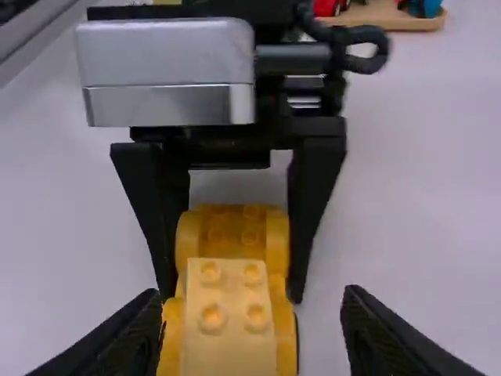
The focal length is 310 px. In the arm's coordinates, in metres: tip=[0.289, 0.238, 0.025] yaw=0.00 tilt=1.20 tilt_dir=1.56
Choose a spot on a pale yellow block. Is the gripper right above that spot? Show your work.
Pale yellow block: pixel (228, 338)
Going straight down, the gripper lands at: (253, 321)
Error right in the image ≈ -0.008 m
Error up in the image ≈ -0.005 m
Image right, in the arm's axes = (cos(yaw), sin(yaw)) = (cos(0.00), sin(0.00)) = (1.000, 0.000)
Image up, in the arm's axes = (-sin(yaw), cos(yaw)) = (0.000, 1.000)
Move = error right · image right + error up · image up = -0.008 · (1.000, 0.000) + (-0.005) · (0.000, 1.000) = (-0.008, -0.005) m
Target = tip + move = (0.289, 0.238) + (-0.008, -0.005) = (0.281, 0.233) m
Distance to move = √((-0.008)² + (-0.005)²) = 0.009 m
Lined up (within 0.02 m)? 0.009 < 0.02, so yes
